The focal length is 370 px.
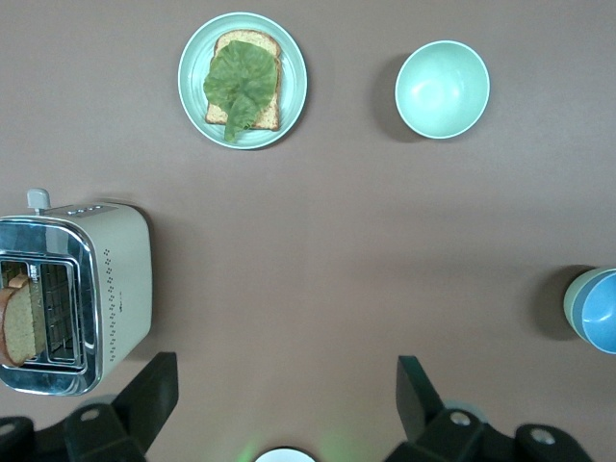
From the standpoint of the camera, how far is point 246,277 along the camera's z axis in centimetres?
65.6

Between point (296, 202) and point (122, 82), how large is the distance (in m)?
0.341

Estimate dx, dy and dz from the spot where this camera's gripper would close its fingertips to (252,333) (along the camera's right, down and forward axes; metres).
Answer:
(-0.096, 0.116, 0.512)

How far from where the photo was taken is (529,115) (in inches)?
23.06

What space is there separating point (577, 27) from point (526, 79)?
0.098 meters

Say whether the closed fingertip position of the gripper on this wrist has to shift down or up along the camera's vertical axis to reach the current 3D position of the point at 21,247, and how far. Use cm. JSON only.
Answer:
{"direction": "up", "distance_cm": 4.6}

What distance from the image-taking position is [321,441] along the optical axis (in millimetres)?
714

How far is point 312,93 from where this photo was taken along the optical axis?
1.941 ft

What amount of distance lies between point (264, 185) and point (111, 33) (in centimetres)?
33.7

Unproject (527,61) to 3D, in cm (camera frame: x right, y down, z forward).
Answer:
(33.5, -26.9, 57.1)

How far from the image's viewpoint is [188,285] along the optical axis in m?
0.663

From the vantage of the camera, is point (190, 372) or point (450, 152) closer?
point (450, 152)

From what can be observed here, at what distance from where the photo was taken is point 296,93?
1.898 ft

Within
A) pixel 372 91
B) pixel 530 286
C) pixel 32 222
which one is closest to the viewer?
pixel 32 222

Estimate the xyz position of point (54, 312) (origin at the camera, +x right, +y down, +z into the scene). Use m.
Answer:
(-0.357, 0.107, 0.513)

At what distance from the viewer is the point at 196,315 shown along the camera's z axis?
673 mm

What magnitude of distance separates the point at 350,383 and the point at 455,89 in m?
0.533

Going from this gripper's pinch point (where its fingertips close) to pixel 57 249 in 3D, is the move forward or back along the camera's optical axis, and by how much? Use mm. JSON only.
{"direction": "forward", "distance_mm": 302}

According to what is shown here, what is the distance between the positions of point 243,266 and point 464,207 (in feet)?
1.274

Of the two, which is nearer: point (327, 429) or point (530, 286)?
point (530, 286)

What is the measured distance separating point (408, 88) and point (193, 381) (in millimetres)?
636

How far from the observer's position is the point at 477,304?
0.650 m

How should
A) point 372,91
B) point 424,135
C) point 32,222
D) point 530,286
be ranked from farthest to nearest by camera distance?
1. point 530,286
2. point 372,91
3. point 424,135
4. point 32,222

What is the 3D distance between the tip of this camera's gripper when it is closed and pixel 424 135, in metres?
0.470

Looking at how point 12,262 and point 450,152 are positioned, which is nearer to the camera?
point 12,262

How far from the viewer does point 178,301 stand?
26.36 inches

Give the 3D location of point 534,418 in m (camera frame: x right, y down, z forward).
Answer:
(0.415, 0.340, 0.686)
